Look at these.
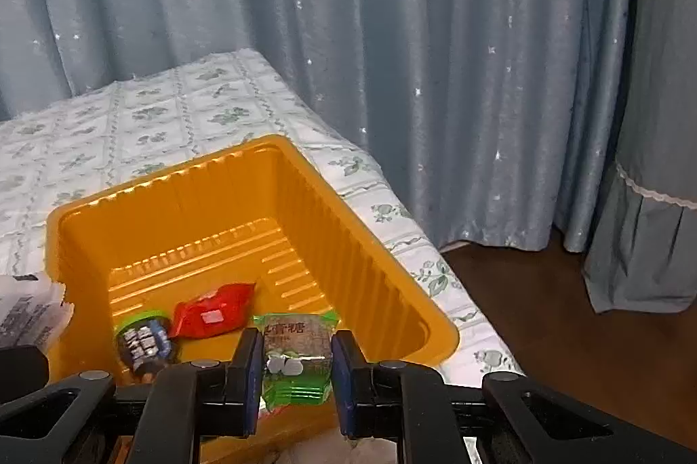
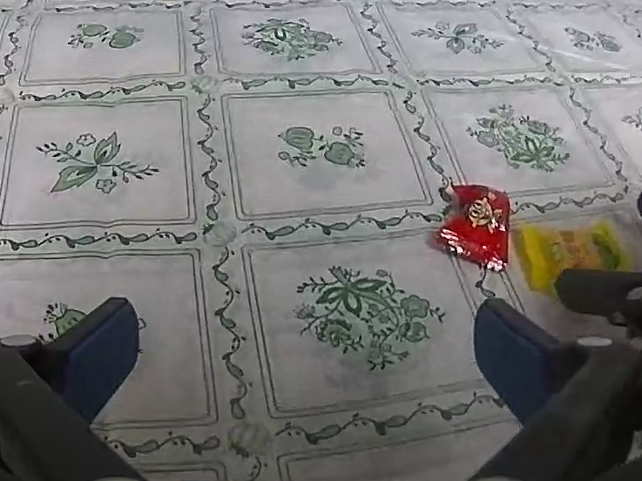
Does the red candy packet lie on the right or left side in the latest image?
right

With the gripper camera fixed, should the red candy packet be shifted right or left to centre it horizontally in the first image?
right

